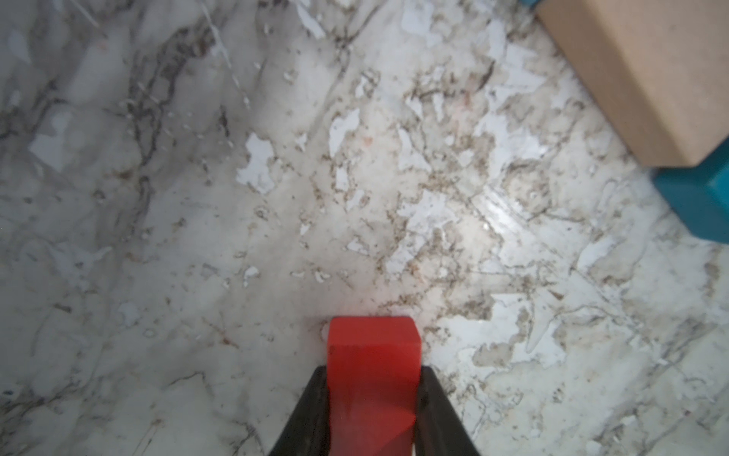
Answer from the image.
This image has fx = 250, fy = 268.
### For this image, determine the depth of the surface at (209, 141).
Approx. 7.9 centimeters

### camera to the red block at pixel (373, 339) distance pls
Approx. 8.1 centimeters

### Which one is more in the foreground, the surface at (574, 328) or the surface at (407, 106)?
The surface at (407, 106)

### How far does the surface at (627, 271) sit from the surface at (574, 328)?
Approx. 2.7 centimeters

